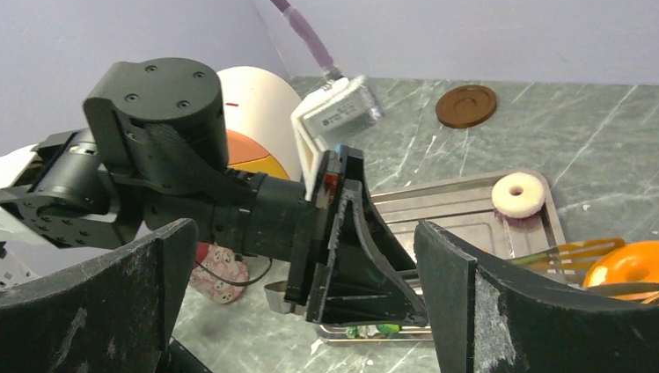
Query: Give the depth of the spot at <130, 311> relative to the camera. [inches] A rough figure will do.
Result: 4 in
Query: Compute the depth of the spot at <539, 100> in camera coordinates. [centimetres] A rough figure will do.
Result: 67 cm
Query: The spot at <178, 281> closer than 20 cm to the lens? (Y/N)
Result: Y
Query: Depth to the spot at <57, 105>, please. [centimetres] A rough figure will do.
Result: 69 cm
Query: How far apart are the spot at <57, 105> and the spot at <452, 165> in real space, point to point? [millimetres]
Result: 726 mm
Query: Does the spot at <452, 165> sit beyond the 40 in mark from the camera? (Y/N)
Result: N
